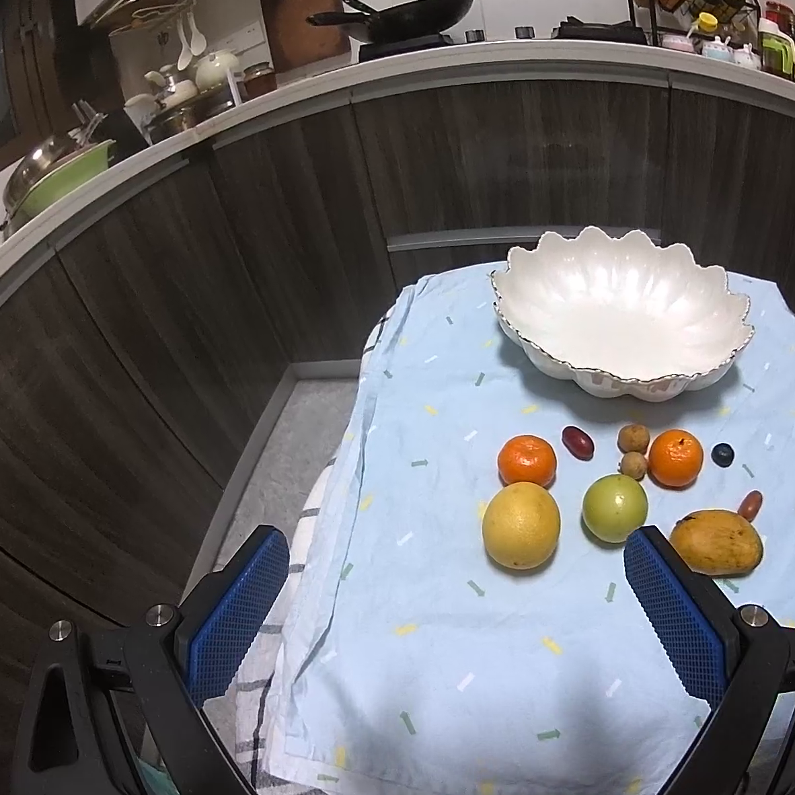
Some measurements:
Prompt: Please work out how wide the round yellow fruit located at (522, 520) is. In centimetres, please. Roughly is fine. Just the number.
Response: 5

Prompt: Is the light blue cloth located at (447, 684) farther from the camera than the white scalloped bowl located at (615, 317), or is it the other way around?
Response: white scalloped bowl

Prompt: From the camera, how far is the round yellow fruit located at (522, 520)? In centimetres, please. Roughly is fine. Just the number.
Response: 25

